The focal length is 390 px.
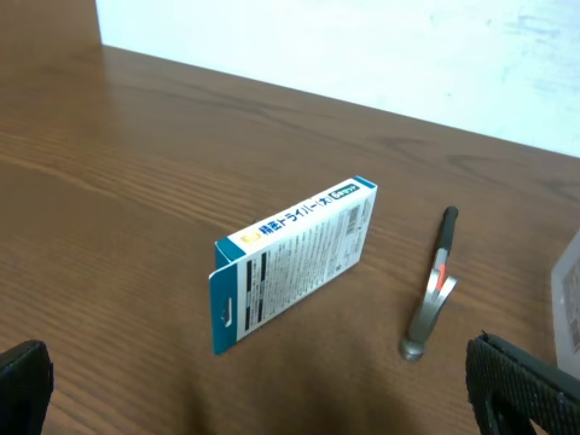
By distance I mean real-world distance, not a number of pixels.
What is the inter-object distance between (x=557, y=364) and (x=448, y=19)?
0.419 m

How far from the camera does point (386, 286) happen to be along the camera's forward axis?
325 mm

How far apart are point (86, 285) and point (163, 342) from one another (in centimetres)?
8.0

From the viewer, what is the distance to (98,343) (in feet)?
0.828

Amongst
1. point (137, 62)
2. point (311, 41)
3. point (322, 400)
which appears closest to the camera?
point (322, 400)

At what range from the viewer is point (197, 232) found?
0.346 m

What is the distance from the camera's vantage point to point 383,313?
0.304 m

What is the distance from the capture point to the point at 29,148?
41.3 centimetres

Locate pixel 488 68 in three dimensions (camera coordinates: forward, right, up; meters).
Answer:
(0.523, 0.260, 0.196)

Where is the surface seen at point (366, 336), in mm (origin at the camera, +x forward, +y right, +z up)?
(286, 55, -86)

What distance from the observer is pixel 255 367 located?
256mm

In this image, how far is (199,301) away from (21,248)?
156 millimetres

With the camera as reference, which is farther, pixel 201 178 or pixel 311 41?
pixel 311 41

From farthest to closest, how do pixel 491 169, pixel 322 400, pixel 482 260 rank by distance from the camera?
pixel 491 169 → pixel 482 260 → pixel 322 400

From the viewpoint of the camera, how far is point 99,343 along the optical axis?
0.252m

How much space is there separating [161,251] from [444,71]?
0.449 meters

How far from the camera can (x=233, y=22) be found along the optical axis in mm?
596

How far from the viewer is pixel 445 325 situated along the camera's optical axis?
30.4cm

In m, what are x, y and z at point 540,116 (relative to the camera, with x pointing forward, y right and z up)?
(0.538, 0.335, 0.135)

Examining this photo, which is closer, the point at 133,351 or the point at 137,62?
the point at 133,351

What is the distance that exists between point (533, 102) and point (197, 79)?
0.479 m

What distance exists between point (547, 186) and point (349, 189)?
1.086 ft

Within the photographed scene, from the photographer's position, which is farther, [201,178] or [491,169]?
[491,169]
